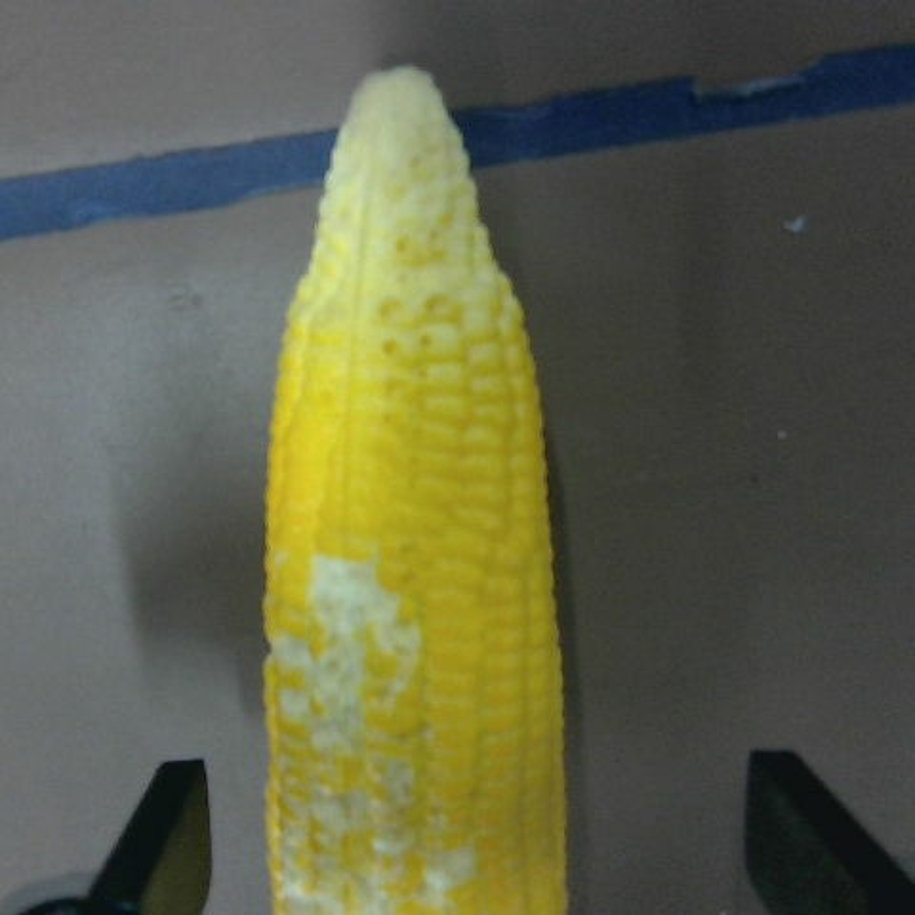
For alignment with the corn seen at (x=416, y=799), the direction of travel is left.
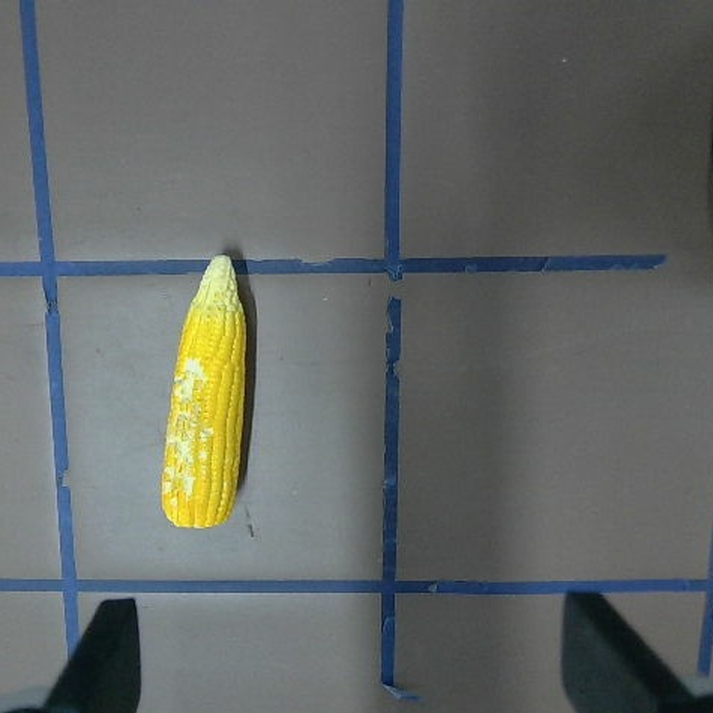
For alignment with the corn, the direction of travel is left.
